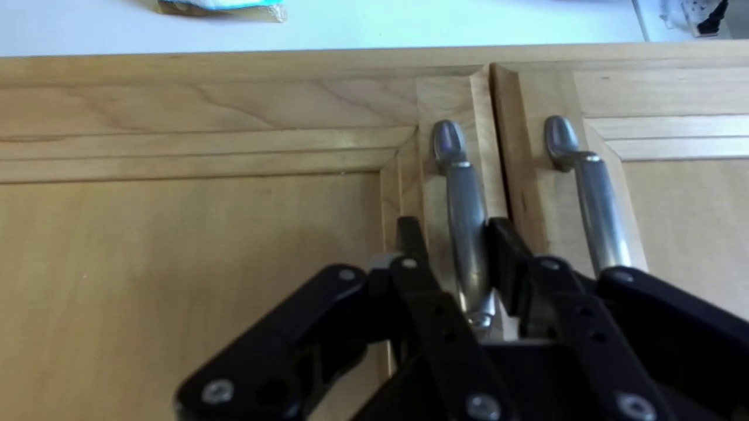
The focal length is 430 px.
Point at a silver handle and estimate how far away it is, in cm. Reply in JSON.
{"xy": [466, 214], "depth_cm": 17.0}
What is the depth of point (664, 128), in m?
0.210
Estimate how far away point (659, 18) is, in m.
0.654
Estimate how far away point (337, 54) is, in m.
0.246
